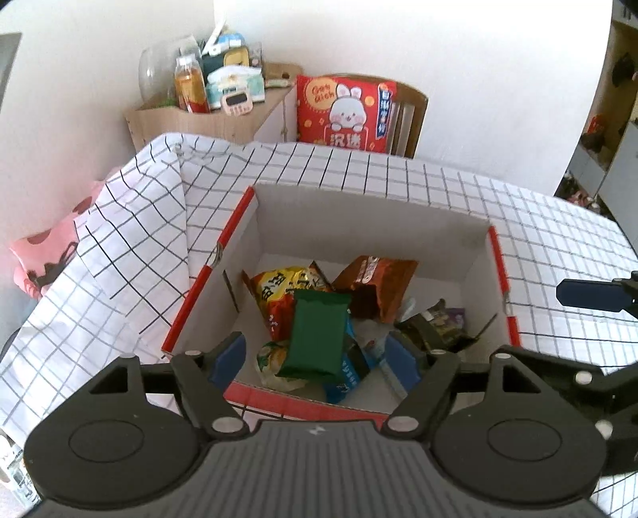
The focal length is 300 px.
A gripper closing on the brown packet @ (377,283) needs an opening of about 0.07 meters.
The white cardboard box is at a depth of 0.35 meters.
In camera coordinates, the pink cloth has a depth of 0.40 meters.
